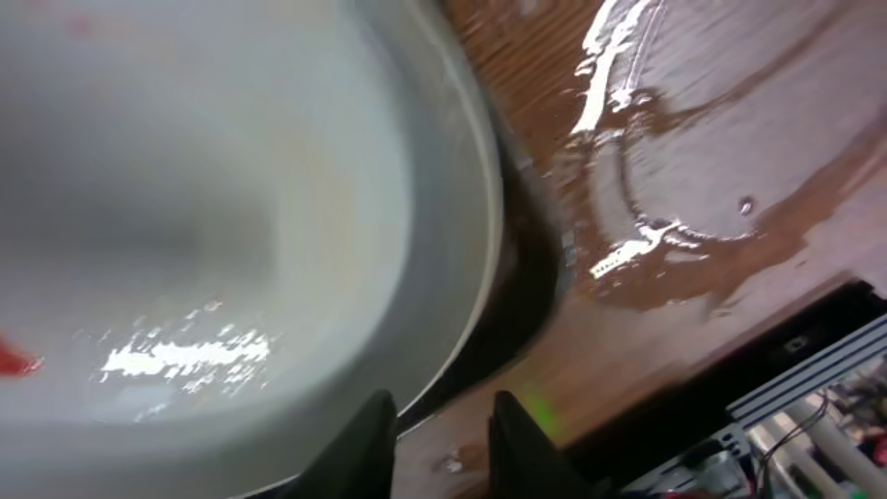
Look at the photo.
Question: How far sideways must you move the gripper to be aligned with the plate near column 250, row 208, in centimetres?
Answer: left by 5.0

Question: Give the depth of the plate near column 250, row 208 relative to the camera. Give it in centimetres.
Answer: 11.7

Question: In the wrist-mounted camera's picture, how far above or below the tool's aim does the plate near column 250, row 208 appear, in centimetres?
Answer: up by 3.2

